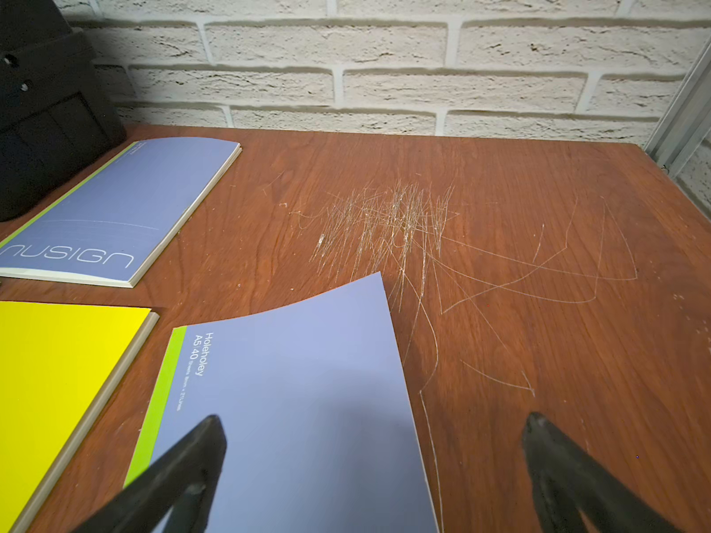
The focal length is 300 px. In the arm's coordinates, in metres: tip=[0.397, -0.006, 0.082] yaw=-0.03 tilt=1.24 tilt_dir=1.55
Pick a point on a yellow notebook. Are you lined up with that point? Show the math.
Yellow notebook: at (47, 356)
Going straight down, the gripper lands at: (384, 483)
Error right in the picture ≈ -0.213 m
Error up in the picture ≈ 0.060 m
Picture right, in the arm's axes = (cos(yaw), sin(yaw)) = (cos(-0.03), sin(-0.03)) = (1.000, -0.030)
Picture up, in the arm's axes = (-sin(yaw), cos(yaw)) = (0.030, 1.000)
Move = error right * picture right + error up * picture up = -0.213 * (1.000, -0.030) + 0.060 * (0.030, 1.000) = (-0.211, 0.066) m
New position = tip + move = (0.397, -0.006) + (-0.211, 0.066) = (0.186, 0.060) m
Length of the move = sqrt((-0.211)^2 + 0.066^2) = 0.221 m
Lined up (within 0.02 m)? 0.221 >= 0.02, so no
